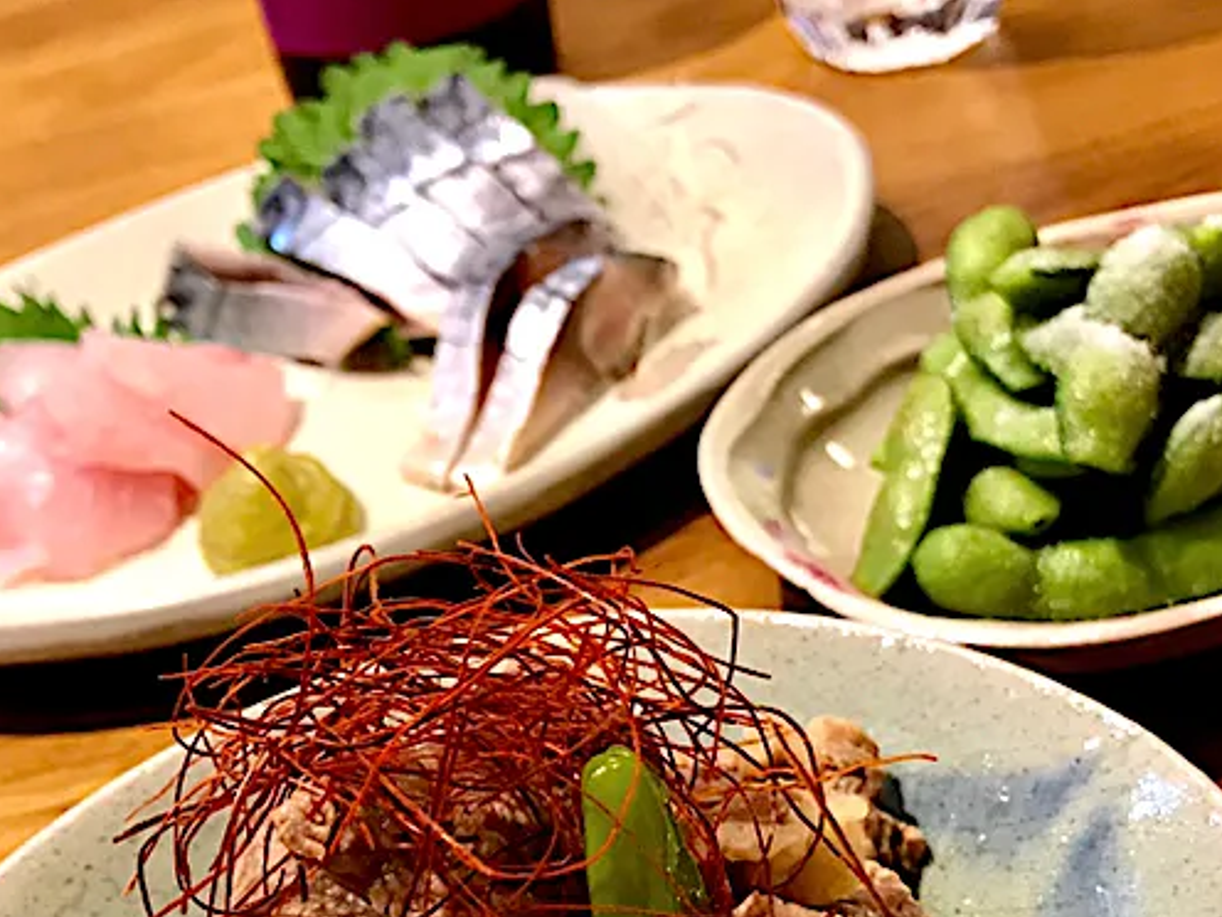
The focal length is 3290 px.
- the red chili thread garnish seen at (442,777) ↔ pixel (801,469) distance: 11.2 cm
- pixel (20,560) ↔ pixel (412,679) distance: 16.2 cm
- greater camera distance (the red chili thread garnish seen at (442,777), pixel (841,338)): pixel (841,338)
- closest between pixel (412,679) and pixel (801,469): pixel (412,679)
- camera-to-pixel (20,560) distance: 54.0 cm
